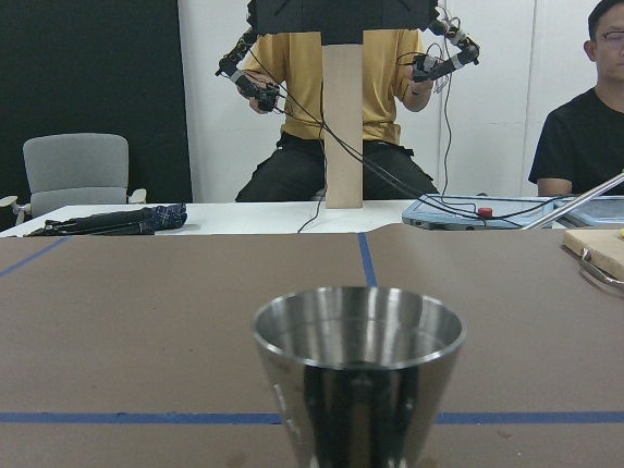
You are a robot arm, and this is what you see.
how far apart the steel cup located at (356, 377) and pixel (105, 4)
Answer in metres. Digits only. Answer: 2.46
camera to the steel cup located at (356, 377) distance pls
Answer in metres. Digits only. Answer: 0.18
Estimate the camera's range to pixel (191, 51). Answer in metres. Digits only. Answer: 2.39
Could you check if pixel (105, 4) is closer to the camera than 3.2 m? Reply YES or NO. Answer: YES.
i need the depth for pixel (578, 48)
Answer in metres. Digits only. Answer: 2.38
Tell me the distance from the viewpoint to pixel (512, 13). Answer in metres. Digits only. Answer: 2.35
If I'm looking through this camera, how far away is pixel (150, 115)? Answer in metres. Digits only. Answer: 2.33
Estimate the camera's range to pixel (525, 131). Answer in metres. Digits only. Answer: 2.49
